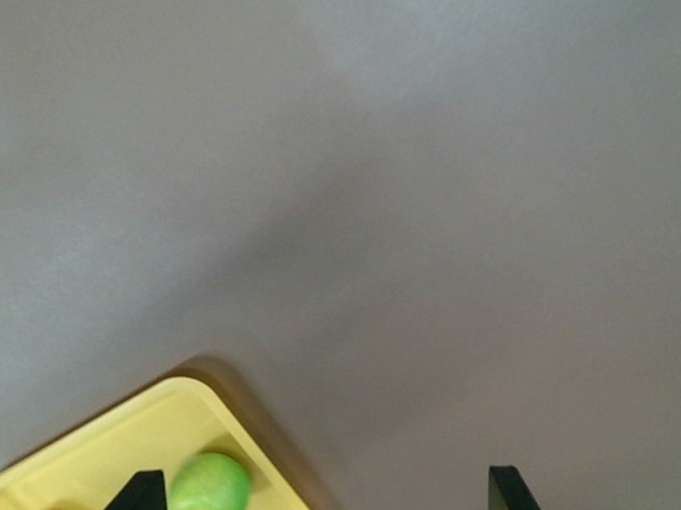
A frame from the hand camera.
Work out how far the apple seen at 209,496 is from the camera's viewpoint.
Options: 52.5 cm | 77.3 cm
52.5 cm
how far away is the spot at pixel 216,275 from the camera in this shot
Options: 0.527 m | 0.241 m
0.527 m
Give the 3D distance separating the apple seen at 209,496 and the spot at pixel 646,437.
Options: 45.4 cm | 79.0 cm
45.4 cm
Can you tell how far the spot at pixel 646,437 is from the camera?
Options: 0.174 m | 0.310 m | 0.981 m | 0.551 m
0.551 m
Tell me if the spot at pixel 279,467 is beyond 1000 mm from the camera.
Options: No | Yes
No
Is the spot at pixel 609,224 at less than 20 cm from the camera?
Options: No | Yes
No
